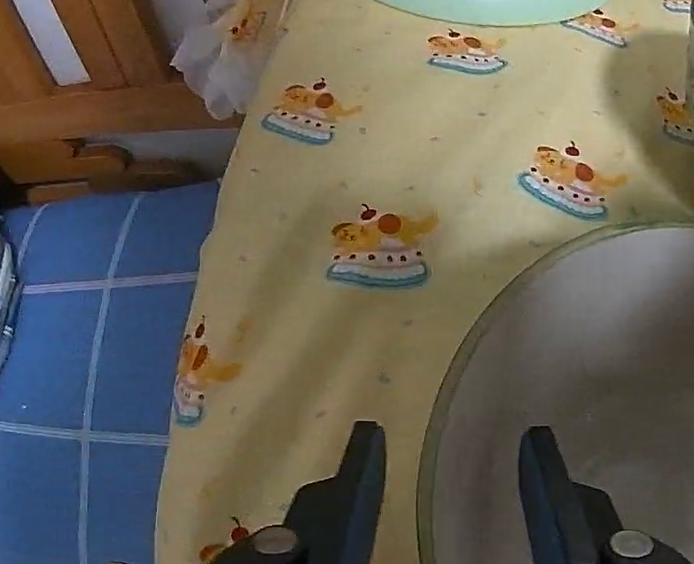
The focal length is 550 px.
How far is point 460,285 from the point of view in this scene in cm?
18.1

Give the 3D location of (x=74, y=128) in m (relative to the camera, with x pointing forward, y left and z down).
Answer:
(0.585, 0.337, -0.183)

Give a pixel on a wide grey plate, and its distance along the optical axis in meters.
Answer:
[656, 388], 0.124 meters

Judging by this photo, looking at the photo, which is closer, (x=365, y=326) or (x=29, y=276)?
(x=365, y=326)

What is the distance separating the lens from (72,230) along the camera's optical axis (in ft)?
1.919

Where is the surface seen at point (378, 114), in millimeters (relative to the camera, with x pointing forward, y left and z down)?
(220, -12, -69)

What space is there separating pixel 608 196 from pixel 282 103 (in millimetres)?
142

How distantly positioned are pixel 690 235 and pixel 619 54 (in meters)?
0.170

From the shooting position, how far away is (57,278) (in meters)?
0.555

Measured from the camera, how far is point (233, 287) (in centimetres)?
18.8

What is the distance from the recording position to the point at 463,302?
178 millimetres

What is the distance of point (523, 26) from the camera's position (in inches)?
9.66

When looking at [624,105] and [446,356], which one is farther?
[624,105]

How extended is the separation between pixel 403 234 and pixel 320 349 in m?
0.051

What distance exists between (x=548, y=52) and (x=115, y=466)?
472 millimetres

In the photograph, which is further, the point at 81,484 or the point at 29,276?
the point at 29,276

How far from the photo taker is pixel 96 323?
51.9 cm

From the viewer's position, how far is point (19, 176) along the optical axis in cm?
66.7
